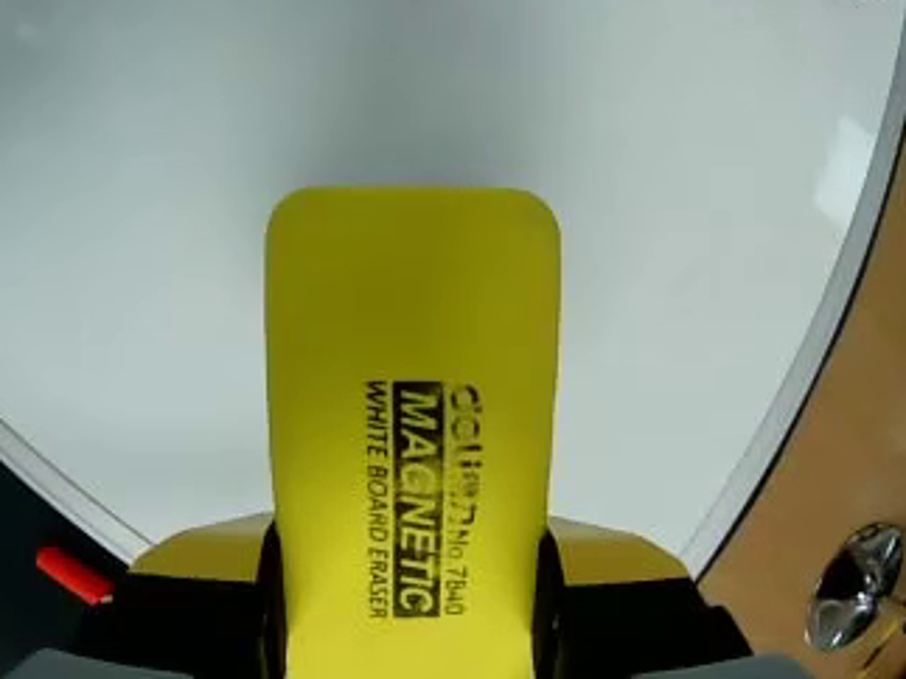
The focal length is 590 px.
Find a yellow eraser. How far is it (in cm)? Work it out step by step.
Position in the image: (416, 371)
Edges: (270, 460), (551, 460)
Size in pixels = 551 − 270 = 281 px
Physical size ≈ 4.7 cm
Depth = focal length × physical size ÷ size in pixels = 590 × 4.7 ÷ 281 = 9.9 cm
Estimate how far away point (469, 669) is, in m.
0.085
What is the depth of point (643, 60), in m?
0.244
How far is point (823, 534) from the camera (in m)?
0.245
